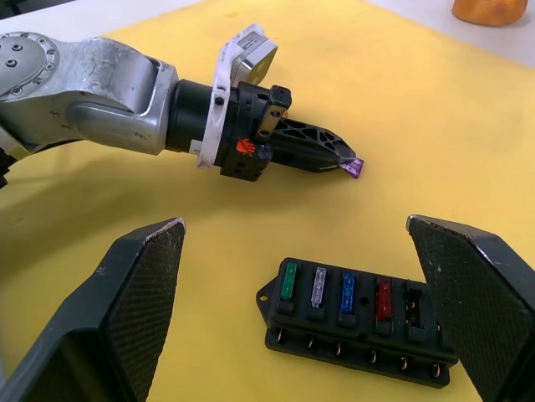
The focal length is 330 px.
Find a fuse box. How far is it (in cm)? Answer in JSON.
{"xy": [362, 323], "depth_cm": 16.5}
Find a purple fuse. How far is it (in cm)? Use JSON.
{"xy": [353, 167], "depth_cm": 25.8}
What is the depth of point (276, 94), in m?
0.205
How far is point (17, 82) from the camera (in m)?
0.193
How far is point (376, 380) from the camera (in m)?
0.166
